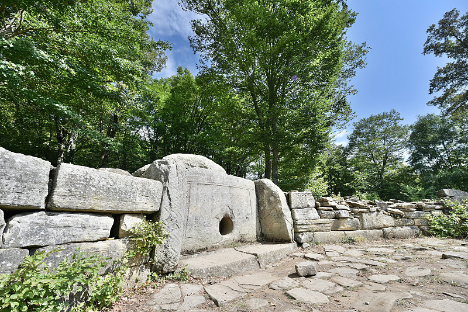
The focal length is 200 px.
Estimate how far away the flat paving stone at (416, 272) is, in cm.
314.3
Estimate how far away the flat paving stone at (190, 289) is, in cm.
262.9
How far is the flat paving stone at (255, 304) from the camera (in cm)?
224.8
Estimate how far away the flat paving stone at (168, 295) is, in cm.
245.3
